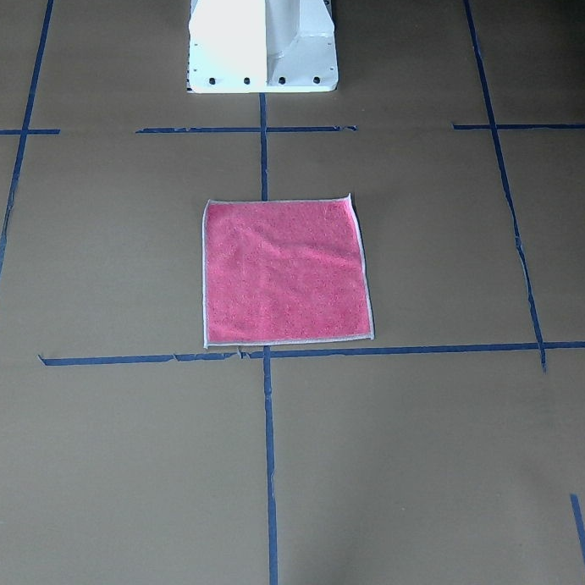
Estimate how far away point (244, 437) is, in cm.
78.8
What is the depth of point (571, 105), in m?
1.052
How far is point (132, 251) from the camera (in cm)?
89.1
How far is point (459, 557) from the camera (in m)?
0.735
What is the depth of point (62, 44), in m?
1.058
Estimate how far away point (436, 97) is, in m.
1.037
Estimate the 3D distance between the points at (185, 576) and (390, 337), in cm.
41.3
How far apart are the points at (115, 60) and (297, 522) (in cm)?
83.3
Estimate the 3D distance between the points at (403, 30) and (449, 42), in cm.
9.0
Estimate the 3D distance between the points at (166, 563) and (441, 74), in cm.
90.4
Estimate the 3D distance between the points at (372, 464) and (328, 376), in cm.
13.2
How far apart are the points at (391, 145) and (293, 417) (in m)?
0.492
